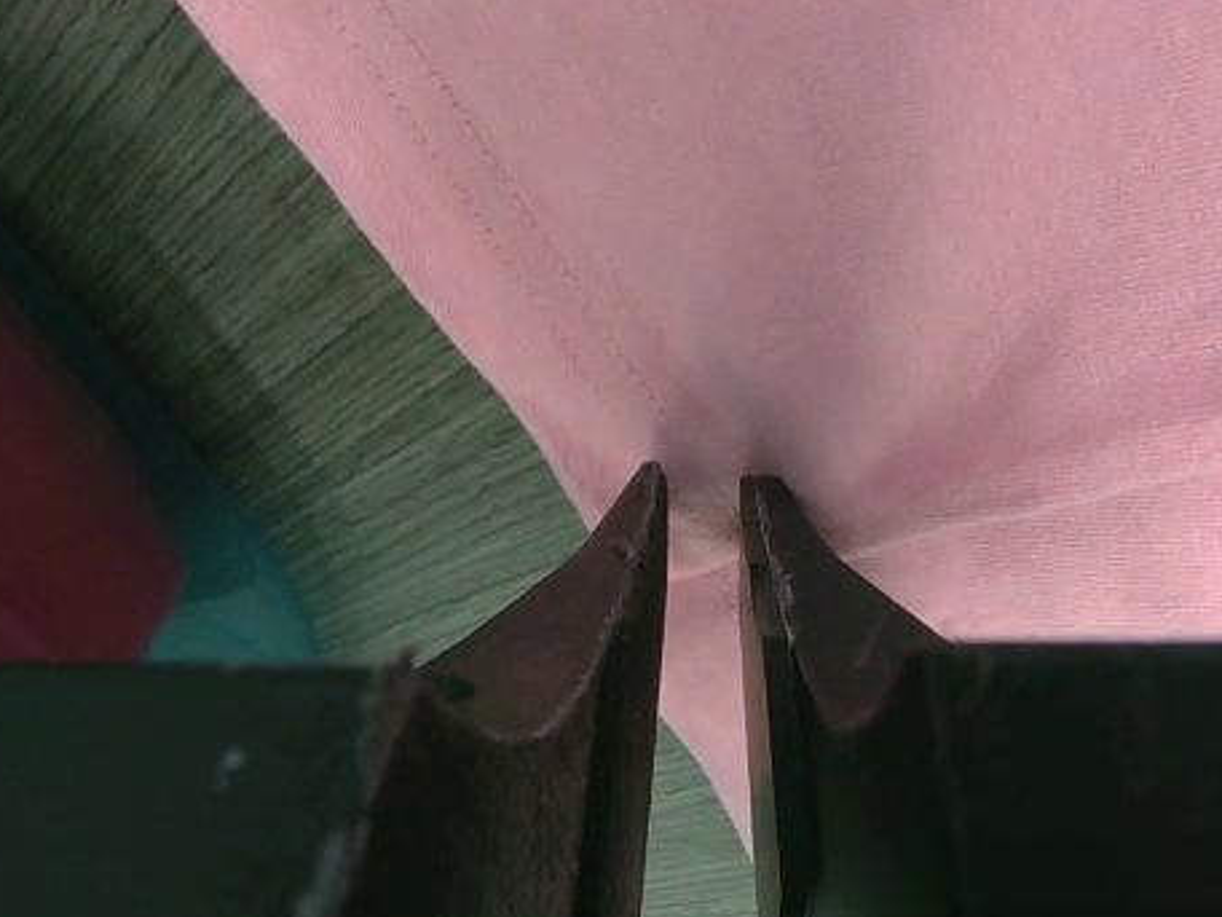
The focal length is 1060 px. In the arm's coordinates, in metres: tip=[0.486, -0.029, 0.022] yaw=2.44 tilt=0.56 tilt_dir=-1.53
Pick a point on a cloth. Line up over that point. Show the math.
Cloth: at (1027, 135)
Spot straight below the gripper: (735, 458)
Gap right in the image ≈ 0.036 m
Gap up in the image ≈ 0.052 m
Image right, in the arm's axes = (cos(yaw), sin(yaw)) = (cos(2.44), sin(2.44)) = (-0.764, 0.645)
Image up, in the arm's axes = (-sin(yaw), cos(yaw)) = (-0.645, -0.764)
Move = gap right * image right + gap up * image up = 0.036 * (-0.764, 0.645) + 0.052 * (-0.645, -0.764) = (-0.061, -0.017) m
Goal = tip + move = (0.486, -0.029) + (-0.061, -0.017) = (0.425, -0.046) m
Length of the move = sqrt((-0.061)^2 + (-0.017)^2) = 0.063 m
Lined up before moving (within 0.02 m)? 0.063 >= 0.02, so no
